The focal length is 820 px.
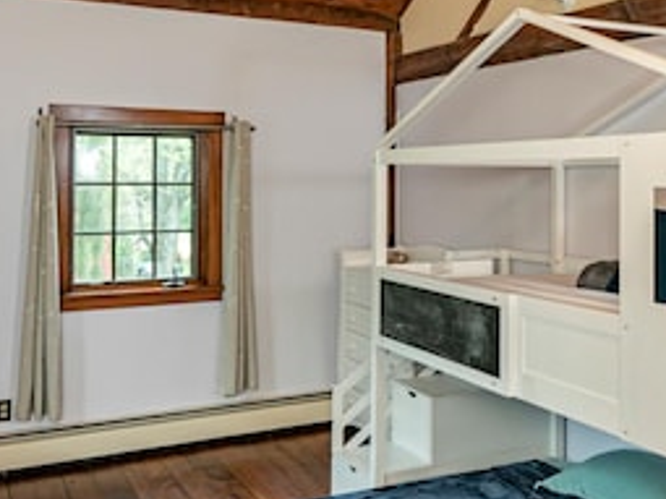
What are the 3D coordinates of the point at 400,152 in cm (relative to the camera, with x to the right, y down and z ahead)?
(27, -38, 313)

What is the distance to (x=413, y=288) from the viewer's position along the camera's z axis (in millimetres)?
3070

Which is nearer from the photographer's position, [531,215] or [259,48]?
[531,215]

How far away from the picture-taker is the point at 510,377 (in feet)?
8.42

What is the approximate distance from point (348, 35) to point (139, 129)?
1.46 m

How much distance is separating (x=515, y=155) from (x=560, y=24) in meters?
0.42

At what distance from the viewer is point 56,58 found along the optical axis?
4.50m

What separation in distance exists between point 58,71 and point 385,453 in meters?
2.70

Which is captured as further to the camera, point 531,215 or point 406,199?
point 406,199

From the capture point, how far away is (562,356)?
2.37 m

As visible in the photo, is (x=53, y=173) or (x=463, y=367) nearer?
(x=463, y=367)

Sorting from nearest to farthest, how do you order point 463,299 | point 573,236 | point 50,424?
point 463,299, point 573,236, point 50,424

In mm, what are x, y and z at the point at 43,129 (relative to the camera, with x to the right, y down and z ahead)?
(-1504, -638, 4404)

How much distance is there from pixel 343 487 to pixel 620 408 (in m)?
1.97

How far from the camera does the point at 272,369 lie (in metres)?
5.16

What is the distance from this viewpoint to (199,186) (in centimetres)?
500

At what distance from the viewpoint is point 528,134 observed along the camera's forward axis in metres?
4.05

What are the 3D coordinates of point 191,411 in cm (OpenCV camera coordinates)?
(-81, 94, 493)

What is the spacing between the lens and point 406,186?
5.39m

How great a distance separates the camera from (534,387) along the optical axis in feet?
8.17

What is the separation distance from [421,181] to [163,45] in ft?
5.82

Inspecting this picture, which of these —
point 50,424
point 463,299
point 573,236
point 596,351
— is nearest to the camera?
point 596,351

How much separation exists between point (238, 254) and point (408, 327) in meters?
1.95
